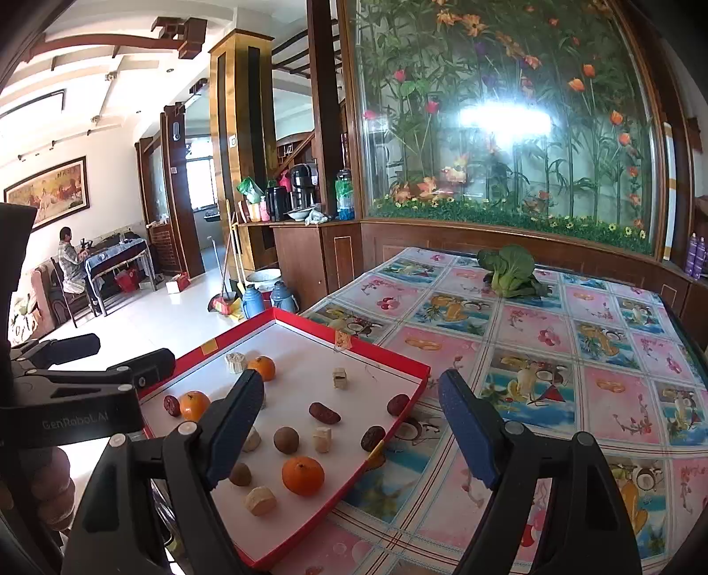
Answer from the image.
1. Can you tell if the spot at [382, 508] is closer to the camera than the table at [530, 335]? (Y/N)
Y.
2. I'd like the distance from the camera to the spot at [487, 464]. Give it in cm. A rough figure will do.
6
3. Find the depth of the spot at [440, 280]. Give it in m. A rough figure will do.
0.57
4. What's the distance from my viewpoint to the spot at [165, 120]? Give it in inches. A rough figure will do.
92
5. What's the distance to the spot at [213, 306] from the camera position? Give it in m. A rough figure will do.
2.19
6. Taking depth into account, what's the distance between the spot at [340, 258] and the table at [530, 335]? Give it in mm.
1345
